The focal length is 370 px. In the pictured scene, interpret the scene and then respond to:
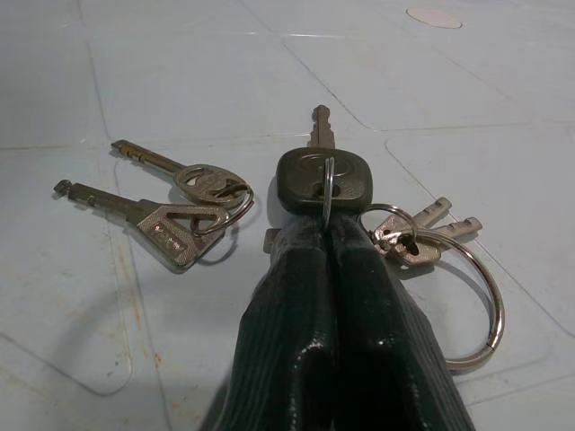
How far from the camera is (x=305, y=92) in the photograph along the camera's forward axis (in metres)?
0.18

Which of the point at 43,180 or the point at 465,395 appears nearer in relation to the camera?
the point at 465,395

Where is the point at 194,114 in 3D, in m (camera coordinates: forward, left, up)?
(0.154, 0.038, 0.039)

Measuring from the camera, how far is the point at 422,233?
0.371 ft

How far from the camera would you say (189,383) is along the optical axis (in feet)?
0.26

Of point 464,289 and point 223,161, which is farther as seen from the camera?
point 223,161

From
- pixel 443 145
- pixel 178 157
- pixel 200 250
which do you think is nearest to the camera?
pixel 200 250

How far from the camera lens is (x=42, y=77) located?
0.521 ft

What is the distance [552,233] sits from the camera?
0.430 feet

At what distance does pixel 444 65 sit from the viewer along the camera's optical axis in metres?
0.23

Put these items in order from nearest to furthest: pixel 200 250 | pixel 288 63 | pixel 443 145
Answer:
pixel 200 250, pixel 443 145, pixel 288 63

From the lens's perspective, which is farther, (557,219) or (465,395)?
(557,219)

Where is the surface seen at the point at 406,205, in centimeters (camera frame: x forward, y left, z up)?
(12.8, -4.2, 0.1)

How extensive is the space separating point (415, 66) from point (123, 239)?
199mm

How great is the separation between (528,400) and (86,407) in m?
0.10

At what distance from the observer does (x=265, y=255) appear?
106mm

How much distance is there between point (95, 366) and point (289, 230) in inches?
2.33

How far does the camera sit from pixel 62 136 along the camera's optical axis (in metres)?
0.13

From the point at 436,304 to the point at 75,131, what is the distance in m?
0.14

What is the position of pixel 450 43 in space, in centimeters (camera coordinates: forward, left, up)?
(26.7, -12.0, 11.9)

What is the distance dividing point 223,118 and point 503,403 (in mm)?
133

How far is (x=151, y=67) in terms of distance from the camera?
178 millimetres

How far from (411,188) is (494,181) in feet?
0.13
